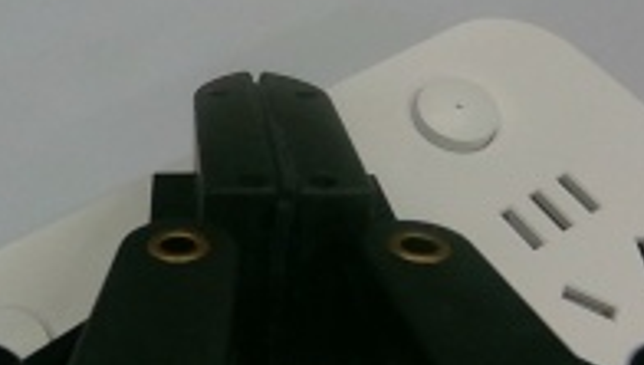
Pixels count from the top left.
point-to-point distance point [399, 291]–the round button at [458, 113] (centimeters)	7
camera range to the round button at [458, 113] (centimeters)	13
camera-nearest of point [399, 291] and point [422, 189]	point [399, 291]
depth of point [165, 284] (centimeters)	7
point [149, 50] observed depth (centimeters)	17
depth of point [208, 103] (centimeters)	10
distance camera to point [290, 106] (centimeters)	10
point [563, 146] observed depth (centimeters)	13
